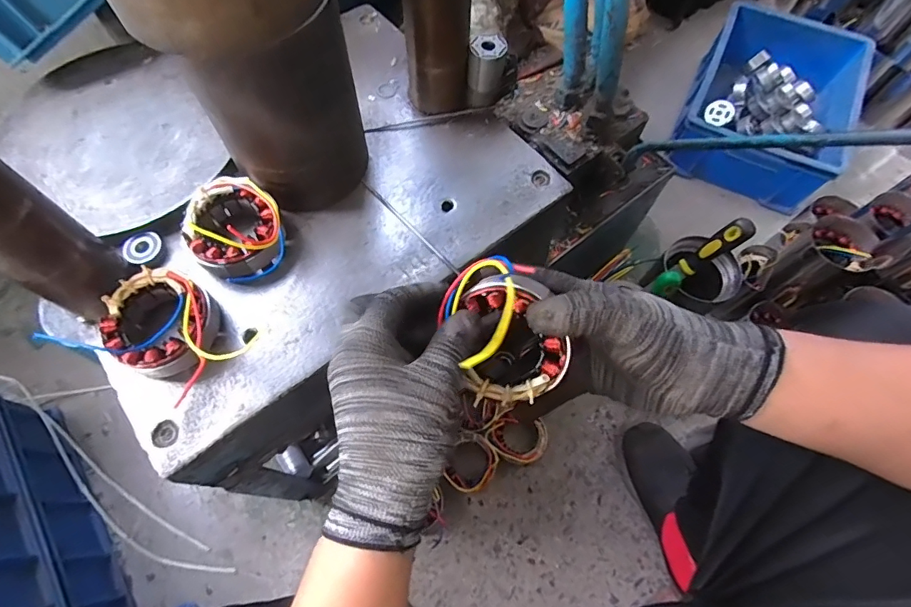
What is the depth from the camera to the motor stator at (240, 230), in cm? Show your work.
Edge pixels: (233, 177), (233, 283)
Actual size across the view ≈ 9.9 cm
Apparent size = 283 - 177 = 106 px
Focal length ≈ 470 px
Depth = focal length × actual size / apparent size = 470 × 9.9 / 106 = 43.9 cm
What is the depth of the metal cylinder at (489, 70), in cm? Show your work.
Edge pixels: (489, 34), (485, 106)
Actual size across the view ≈ 7.8 cm
Apparent size = √((489 - 485)² + (106 - 34)²) = 72 px
Depth = focal length × actual size / apparent size = 470 × 7.8 / 72 = 50.9 cm
